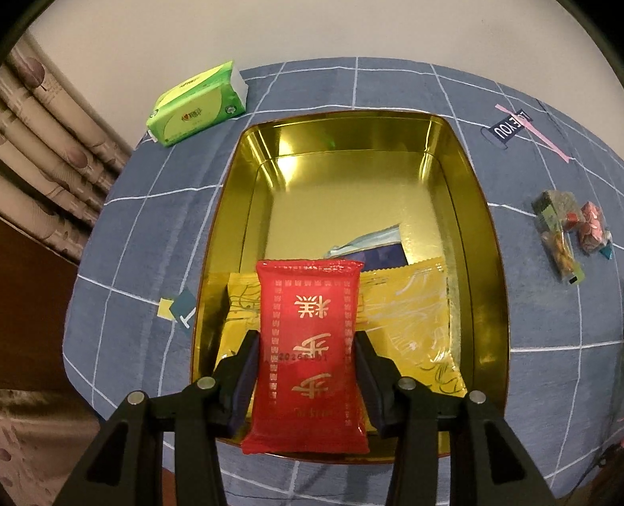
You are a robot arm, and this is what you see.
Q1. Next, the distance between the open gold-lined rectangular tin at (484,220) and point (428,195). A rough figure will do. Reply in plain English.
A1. Around 69mm, point to point.

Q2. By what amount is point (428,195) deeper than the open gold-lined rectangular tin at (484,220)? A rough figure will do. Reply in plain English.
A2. 62mm, approximately.

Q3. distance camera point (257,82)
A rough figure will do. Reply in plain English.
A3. It's 326mm away.

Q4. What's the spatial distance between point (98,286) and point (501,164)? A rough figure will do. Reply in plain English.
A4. About 497mm, straight-line.

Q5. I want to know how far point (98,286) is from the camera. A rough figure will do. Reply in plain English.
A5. Point (98,286) sits about 224mm away.

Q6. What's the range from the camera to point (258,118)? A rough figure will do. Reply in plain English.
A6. About 274mm from the camera.

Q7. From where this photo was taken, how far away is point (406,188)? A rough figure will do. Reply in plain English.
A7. Approximately 195mm.

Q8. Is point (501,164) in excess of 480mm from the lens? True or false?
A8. False.

